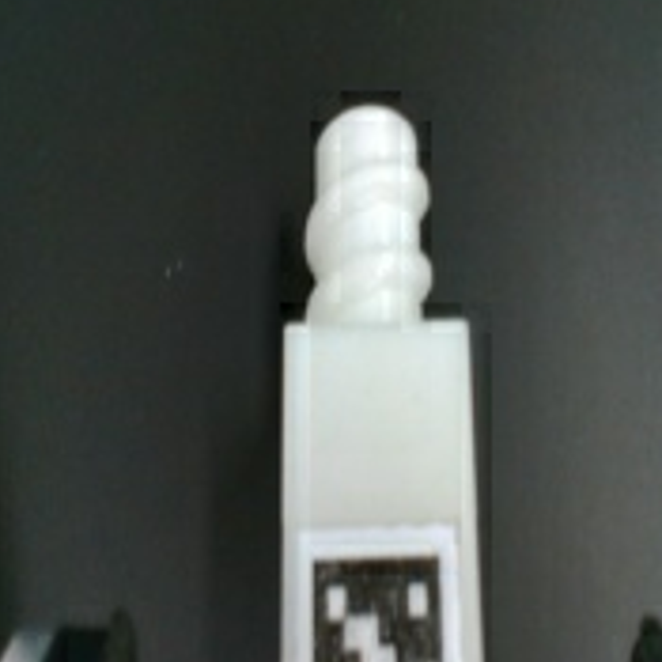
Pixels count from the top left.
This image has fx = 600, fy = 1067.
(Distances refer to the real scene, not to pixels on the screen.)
Now find how far the spot at pixel (115, 331) is from the spot at pixel (357, 9). Reply in plain English. Straight-line distance, the spot at pixel (357, 9) to the spot at pixel (115, 331): 7.0 cm.
I'd like to know which is nearer the camera: the spot at pixel (51, 478) or the spot at pixel (357, 9). Use a full sentence. Between the spot at pixel (51, 478) and the spot at pixel (357, 9), the one closer to the camera is the spot at pixel (51, 478).
Find the distance between the spot at pixel (115, 331) and the camera. Use a full sentence. The spot at pixel (115, 331) lies at roughly 13.0 cm from the camera.
